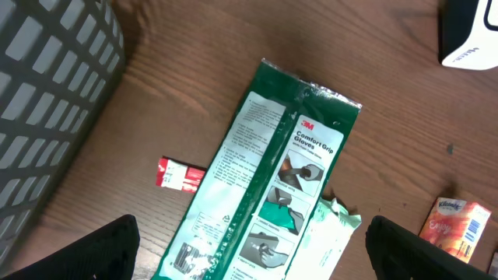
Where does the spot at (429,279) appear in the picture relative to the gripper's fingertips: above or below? Below.
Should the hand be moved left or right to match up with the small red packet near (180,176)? left
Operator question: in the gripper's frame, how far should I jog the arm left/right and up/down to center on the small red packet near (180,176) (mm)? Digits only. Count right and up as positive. -84, -100
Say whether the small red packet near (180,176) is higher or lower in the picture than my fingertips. Higher.
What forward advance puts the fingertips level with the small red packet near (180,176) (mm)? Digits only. 183
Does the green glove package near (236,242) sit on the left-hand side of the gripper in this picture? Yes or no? Yes.
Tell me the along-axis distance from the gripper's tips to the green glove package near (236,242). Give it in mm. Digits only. 133
